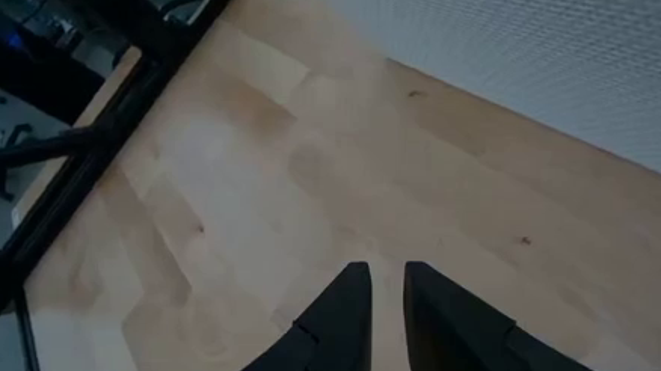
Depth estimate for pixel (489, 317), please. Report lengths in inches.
about 2.9in
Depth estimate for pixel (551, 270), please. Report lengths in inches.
about 10.1in
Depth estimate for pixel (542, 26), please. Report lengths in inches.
about 7.1in
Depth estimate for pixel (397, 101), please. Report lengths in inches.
about 14.9in
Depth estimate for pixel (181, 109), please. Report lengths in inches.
about 23.1in
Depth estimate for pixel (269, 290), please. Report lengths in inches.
about 14.7in
